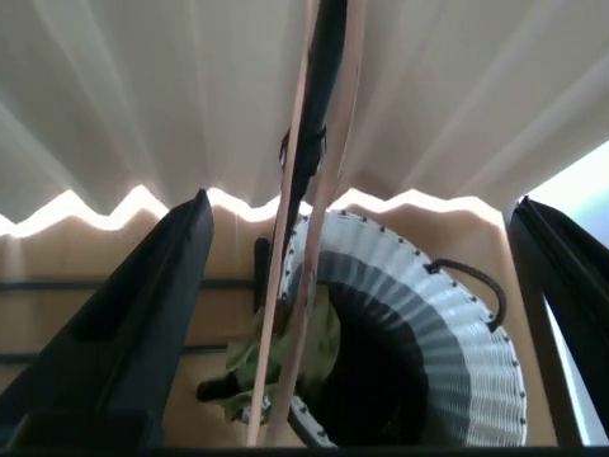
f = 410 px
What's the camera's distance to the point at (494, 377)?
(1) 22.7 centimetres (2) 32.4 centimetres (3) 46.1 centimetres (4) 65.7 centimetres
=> 4
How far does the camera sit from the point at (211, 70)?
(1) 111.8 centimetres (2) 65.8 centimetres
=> 2
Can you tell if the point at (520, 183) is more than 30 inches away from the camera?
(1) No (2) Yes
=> 2
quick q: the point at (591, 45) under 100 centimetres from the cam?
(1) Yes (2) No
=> 1
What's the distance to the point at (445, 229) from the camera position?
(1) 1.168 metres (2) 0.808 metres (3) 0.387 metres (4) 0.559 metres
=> 1
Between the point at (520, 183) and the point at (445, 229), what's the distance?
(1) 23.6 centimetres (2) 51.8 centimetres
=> 1
